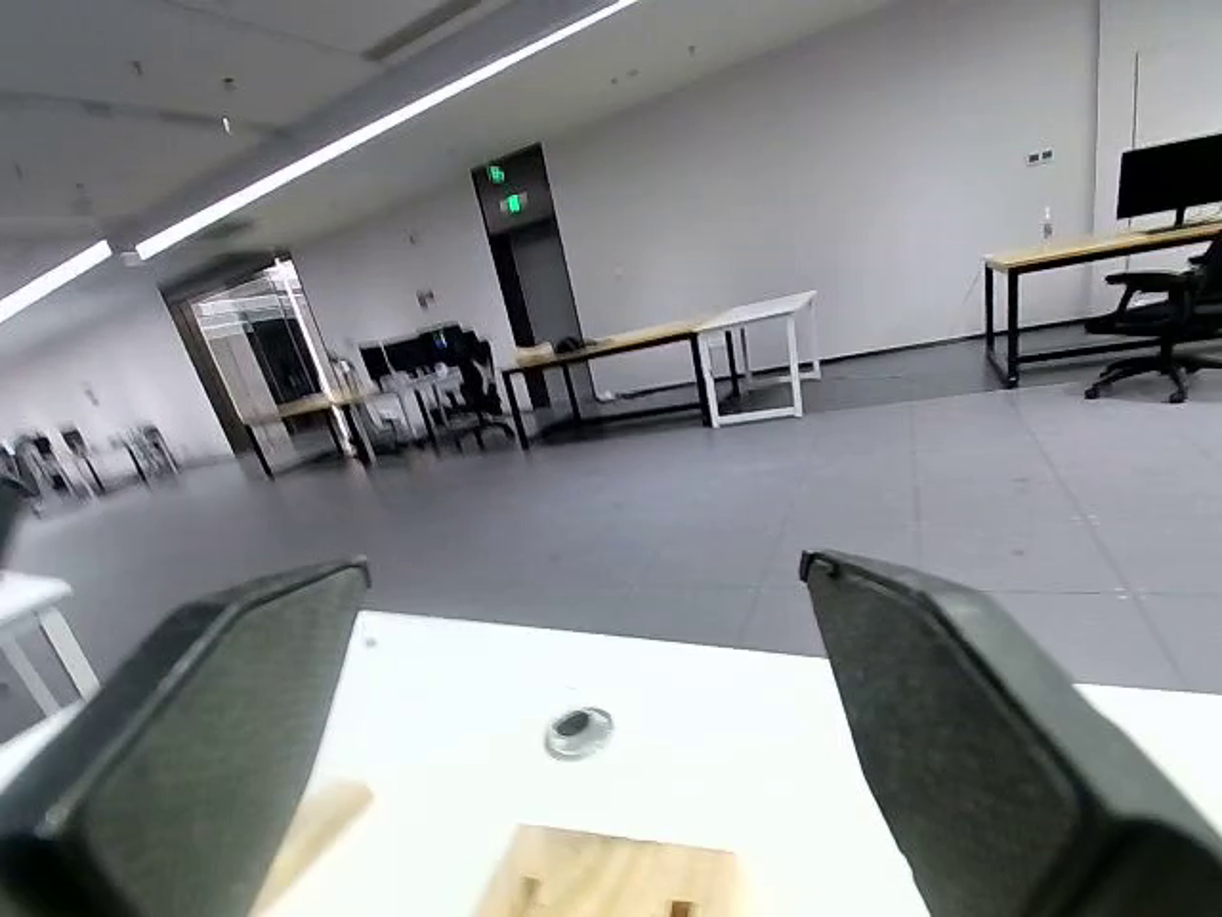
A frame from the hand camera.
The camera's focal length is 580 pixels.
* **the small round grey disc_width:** 46 millimetres
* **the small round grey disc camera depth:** 394 millimetres
